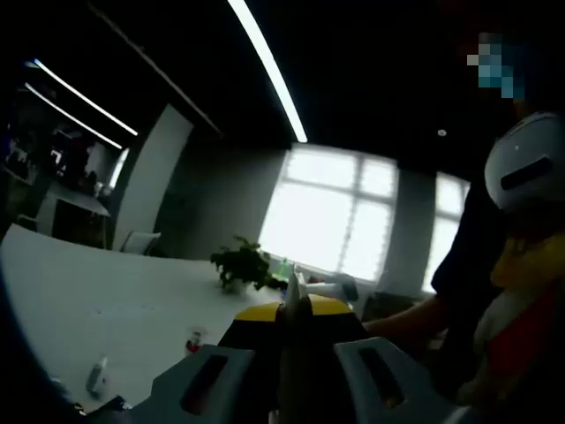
(1) I'm trying to figure out if the small bottle located at column 193, row 341 or pixel column 167, row 253 is closer to the camera. Which?
Solution: The small bottle located at column 193, row 341.
(2) What's the distance to pixel column 216, row 318 from the camera position?
Solution: ~64.7 cm.
(3) whats closer to the camera pixel column 153, row 337 or pixel column 385, row 182
Solution: Pixel column 153, row 337.
(4) So how far away from us is pixel column 220, row 287 in this picture?
Solution: ~105.4 cm.
